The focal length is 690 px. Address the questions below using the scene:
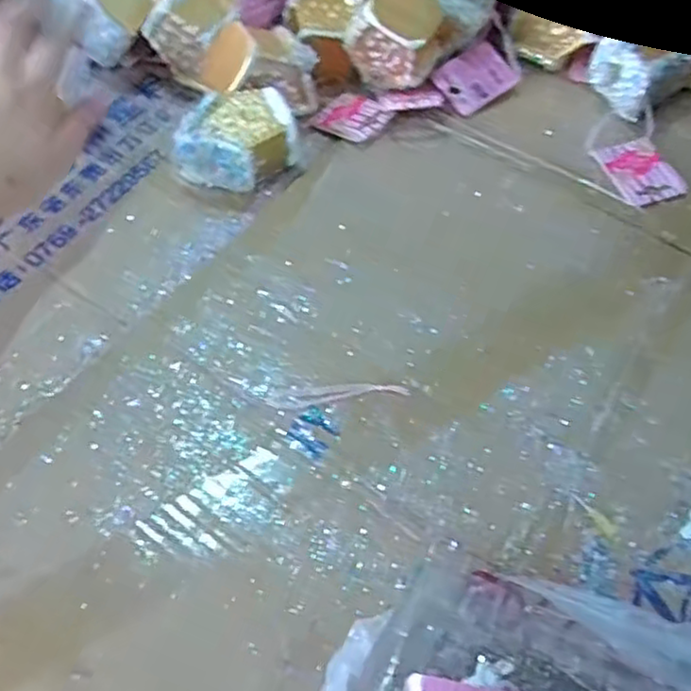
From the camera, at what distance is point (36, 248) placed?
493mm

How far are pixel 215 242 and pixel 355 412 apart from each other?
0.534 feet

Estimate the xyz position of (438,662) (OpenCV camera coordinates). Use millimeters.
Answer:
(45, 153, 334)

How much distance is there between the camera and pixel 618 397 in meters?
0.414

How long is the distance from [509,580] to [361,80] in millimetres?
410

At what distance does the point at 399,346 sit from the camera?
1.422 feet

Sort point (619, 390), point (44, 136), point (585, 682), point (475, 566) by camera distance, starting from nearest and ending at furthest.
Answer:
point (585, 682) < point (475, 566) < point (619, 390) < point (44, 136)

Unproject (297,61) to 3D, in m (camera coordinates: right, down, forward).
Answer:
(-0.036, -0.215, 0.523)

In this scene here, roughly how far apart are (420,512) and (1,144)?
34.3 cm

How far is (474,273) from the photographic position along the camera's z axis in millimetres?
463

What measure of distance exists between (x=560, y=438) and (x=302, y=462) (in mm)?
149

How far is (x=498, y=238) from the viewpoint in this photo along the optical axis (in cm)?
47.8

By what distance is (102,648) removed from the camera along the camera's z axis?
1.111ft

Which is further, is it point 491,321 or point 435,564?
point 491,321

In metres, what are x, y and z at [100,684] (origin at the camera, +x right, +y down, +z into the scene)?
(-0.117, 0.163, 0.330)

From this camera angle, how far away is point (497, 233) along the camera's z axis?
1.575 feet

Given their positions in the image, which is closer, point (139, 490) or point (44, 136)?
point (139, 490)

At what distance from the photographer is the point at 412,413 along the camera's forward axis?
0.411 metres

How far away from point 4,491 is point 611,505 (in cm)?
33.7

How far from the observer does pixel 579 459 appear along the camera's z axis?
1.284 ft

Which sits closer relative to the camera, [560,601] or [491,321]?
[560,601]

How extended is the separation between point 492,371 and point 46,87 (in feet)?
1.129

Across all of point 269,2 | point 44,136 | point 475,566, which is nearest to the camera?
point 475,566
